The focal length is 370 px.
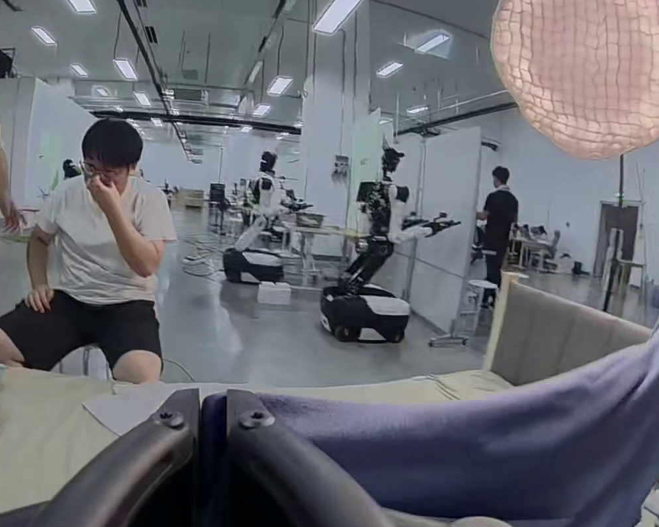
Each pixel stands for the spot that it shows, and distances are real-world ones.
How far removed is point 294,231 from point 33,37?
6364mm

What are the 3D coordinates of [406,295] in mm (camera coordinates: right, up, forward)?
(836, -341, 4009)

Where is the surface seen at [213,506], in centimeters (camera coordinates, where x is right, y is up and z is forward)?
(-2.6, -6.7, 8.5)

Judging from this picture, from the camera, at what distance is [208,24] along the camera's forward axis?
6.104 meters

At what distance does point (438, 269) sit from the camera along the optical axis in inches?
136.52

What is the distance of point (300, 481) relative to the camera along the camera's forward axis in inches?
2.72

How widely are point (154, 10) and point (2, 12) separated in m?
3.003

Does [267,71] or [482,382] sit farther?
[267,71]

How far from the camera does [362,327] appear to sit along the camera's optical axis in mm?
2898

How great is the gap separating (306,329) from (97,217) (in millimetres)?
2173

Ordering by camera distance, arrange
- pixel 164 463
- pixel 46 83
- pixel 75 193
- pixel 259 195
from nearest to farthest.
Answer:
pixel 164 463, pixel 75 193, pixel 259 195, pixel 46 83

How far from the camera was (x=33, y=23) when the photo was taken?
4.376m

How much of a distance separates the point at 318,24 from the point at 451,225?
3.330 m

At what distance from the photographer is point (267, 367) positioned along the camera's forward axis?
2.327 meters

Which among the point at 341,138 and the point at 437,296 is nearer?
the point at 437,296

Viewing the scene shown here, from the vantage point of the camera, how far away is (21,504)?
421 mm

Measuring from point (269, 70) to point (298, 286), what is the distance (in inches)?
196.83

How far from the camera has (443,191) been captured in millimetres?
3411

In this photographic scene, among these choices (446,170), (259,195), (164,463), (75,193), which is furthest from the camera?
(259,195)

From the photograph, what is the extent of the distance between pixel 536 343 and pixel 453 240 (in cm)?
211.2

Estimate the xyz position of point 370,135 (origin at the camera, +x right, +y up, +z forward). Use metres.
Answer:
(0.529, 1.480, 4.283)

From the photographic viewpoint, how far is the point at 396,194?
279.1 cm

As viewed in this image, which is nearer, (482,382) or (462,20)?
(482,382)
